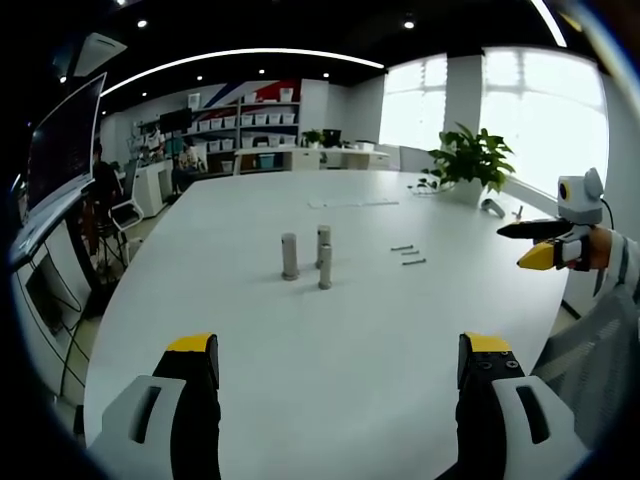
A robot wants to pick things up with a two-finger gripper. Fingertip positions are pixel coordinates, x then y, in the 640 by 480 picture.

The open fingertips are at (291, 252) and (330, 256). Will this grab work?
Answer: No

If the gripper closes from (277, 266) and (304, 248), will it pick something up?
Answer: Yes

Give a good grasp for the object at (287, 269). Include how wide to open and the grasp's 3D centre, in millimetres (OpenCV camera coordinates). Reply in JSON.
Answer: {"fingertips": [[275, 257], [304, 256]], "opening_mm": 40, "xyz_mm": [-61, 18, 283]}

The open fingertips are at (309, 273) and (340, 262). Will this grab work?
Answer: Yes

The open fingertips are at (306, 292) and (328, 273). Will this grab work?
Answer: No

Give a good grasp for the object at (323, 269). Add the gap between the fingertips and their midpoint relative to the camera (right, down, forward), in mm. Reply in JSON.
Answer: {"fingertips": [[314, 272], [336, 262]], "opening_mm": 37, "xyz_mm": [-11, 30, 268]}

